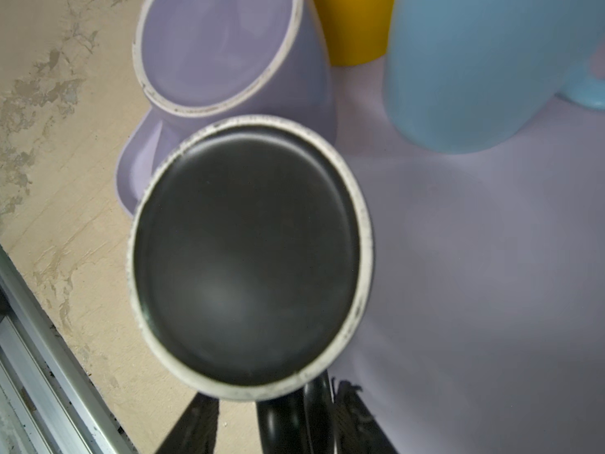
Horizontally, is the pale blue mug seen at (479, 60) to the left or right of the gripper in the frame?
right
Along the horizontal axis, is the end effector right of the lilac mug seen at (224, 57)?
yep
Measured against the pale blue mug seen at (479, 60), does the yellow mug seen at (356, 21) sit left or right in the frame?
left
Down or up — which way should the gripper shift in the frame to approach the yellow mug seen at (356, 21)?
up
